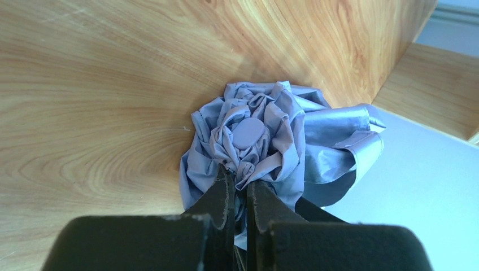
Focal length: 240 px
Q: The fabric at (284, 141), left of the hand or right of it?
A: Right, no doubt.
